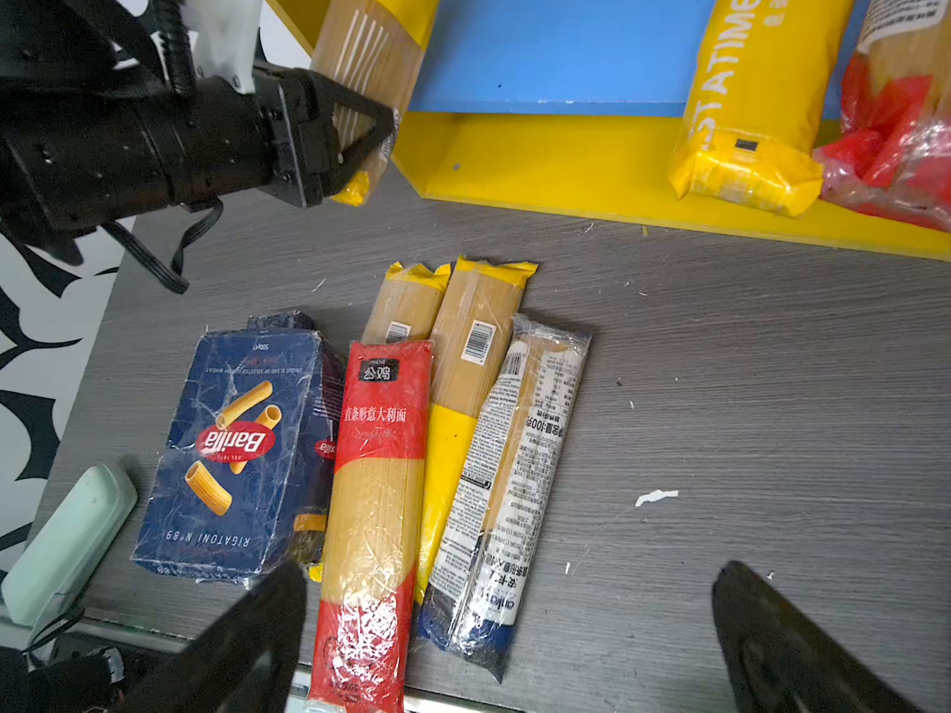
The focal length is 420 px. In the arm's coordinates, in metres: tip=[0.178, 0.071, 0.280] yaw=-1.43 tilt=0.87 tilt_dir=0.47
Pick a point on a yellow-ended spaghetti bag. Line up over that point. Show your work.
Yellow-ended spaghetti bag: pixel (783, 5)
Where the gripper would land: (634, 524)
Gap right in the image: about 0.121 m
Gap up in the image: about 0.253 m
Image right, in the arm's axes = (cos(yaw), sin(yaw)) = (cos(-1.43), sin(-1.43)) = (0.140, -0.990)
Image up, in the arm's axes = (-sin(yaw), cos(yaw)) = (0.990, 0.140)
Move = gap right * image right + gap up * image up = 0.121 * (0.140, -0.990) + 0.253 * (0.990, 0.140) = (0.267, -0.084) m
New position = tip + move = (0.178, 0.071) + (0.267, -0.084) = (0.445, -0.013) m
Length of the move = sqrt(0.267^2 + (-0.084)^2) = 0.280 m
Lined up already (within 0.02 m)? 0.280 >= 0.02, so no
